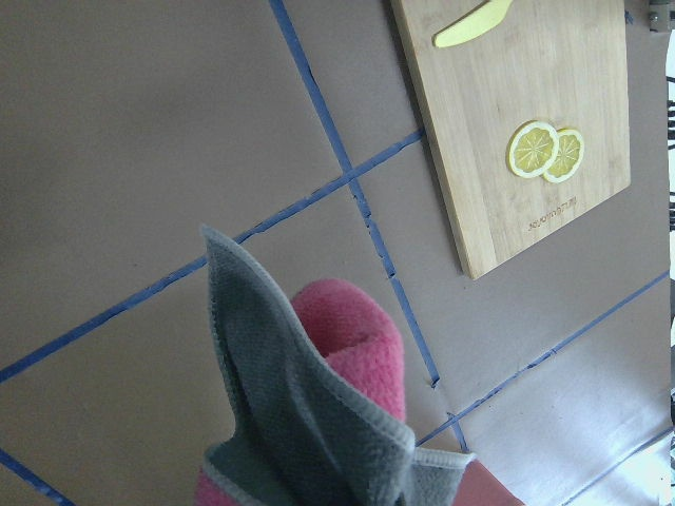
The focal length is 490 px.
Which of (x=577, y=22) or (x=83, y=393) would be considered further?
(x=577, y=22)

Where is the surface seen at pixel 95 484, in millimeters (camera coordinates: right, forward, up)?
(-239, 481, -225)

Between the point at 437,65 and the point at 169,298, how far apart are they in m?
0.313

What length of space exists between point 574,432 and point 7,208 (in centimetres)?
83.9

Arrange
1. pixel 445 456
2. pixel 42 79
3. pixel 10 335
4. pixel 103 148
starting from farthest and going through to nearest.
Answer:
pixel 10 335, pixel 103 148, pixel 42 79, pixel 445 456

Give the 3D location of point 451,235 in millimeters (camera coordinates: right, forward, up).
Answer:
(124, 534, 22)

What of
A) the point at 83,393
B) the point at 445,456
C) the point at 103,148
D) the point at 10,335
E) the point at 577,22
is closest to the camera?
the point at 445,456

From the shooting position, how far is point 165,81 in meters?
0.365

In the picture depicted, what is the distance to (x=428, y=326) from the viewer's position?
57.6 centimetres

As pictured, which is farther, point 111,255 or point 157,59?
point 111,255

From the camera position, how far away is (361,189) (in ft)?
1.532

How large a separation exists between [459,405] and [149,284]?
438mm

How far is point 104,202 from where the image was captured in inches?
15.04

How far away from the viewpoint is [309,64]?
402 millimetres

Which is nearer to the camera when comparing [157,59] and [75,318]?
[157,59]

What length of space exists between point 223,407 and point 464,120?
1.223ft

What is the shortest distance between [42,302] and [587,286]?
25.05 inches

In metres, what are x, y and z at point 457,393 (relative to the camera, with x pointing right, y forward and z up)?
(0.157, 0.647, -0.182)

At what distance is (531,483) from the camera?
2.680ft

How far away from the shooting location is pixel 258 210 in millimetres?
435

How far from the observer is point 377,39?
41.6 cm

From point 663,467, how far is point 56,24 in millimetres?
1253

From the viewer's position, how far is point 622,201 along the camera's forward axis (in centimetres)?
62.3
